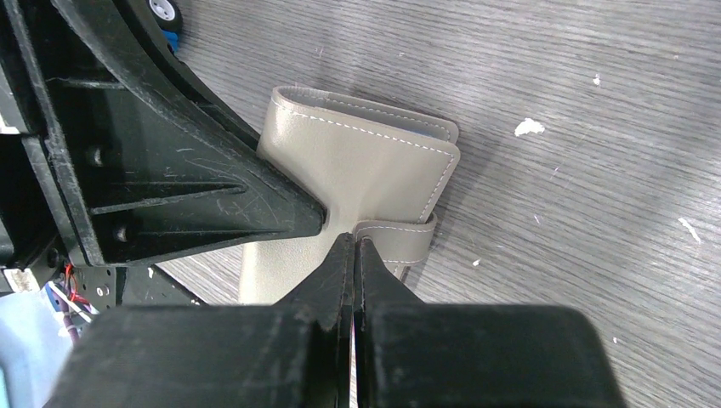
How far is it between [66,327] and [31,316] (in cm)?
10.4

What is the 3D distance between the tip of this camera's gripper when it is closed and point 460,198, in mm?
54

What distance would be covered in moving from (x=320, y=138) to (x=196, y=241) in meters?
0.061

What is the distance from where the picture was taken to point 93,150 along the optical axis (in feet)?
0.364

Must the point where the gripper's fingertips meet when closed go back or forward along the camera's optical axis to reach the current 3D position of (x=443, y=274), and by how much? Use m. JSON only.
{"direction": "forward", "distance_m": 0.028}

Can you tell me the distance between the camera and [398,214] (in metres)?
0.152

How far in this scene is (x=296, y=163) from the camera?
139 millimetres

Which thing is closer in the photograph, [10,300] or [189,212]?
[189,212]

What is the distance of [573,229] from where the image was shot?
0.478 feet

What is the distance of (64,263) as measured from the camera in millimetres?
119

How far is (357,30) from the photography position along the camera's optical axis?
17.1cm

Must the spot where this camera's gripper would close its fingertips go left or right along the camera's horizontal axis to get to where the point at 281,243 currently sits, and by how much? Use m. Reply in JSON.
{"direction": "left", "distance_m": 0.031}

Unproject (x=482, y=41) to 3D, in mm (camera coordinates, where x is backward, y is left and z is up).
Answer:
(-147, -48, 66)

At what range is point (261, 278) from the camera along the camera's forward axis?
0.539 feet

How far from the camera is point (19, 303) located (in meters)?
0.462

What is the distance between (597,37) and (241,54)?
0.570 feet

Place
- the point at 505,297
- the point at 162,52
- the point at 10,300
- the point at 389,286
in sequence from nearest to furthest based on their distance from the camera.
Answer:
the point at 389,286 → the point at 162,52 → the point at 505,297 → the point at 10,300

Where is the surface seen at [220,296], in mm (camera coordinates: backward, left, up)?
(-267, 104, -66)

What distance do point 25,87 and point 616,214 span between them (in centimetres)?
18.9

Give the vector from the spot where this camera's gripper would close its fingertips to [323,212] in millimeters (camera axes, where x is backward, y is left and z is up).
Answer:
(-2, 13, 14)

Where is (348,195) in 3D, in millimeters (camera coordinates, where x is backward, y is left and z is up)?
(-147, 6, 4)

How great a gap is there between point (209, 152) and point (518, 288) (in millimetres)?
138

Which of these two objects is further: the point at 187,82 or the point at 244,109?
the point at 244,109

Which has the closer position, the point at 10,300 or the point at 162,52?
the point at 162,52

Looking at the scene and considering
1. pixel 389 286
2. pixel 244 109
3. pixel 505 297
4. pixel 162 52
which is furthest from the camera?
pixel 244 109

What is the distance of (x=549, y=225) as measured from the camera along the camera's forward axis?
15.0 cm

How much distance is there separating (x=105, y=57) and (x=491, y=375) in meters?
0.114
